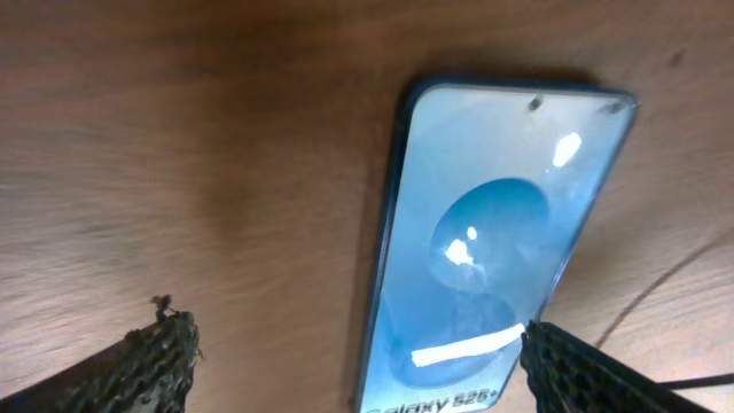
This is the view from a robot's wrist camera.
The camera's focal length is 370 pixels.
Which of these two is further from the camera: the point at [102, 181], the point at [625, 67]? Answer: Of the point at [102, 181] and the point at [625, 67], the one with the larger depth is the point at [625, 67].
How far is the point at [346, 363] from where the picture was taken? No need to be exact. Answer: Looking through the camera, the point at [346, 363] is about 15 cm away.
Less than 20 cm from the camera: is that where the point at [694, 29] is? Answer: yes
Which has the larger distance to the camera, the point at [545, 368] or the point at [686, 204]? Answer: Of the point at [545, 368] and the point at [686, 204], the more distant from the viewpoint is the point at [686, 204].
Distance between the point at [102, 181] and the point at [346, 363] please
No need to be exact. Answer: Going straight from the point at [102, 181] to the point at [346, 363] covers 11 cm.
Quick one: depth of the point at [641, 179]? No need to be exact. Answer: The point at [641, 179] appears at a camera distance of 15 cm.
